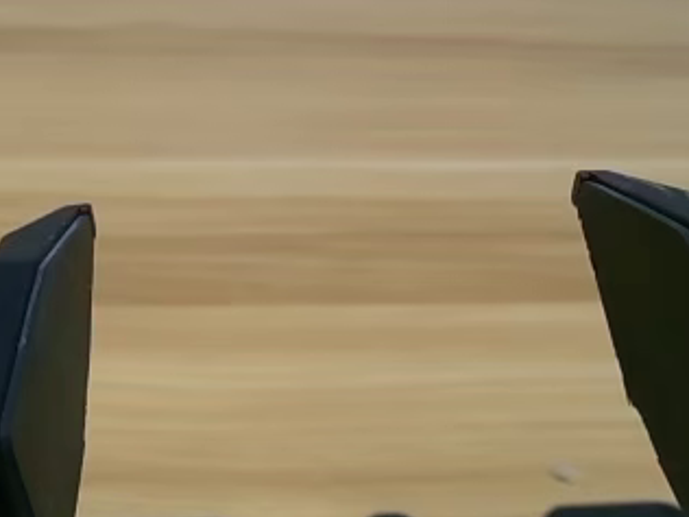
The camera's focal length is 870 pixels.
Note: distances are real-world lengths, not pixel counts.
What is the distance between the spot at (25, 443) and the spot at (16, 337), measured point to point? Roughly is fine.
Around 1 cm.
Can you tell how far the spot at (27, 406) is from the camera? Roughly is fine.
8 cm from the camera.
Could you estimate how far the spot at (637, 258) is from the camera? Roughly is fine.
It's about 11 cm away.
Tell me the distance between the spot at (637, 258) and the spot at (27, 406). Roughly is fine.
Looks like 7 cm.
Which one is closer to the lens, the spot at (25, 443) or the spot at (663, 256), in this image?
That's the spot at (25, 443).
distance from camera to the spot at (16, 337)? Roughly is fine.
Somewhere near 9 cm.
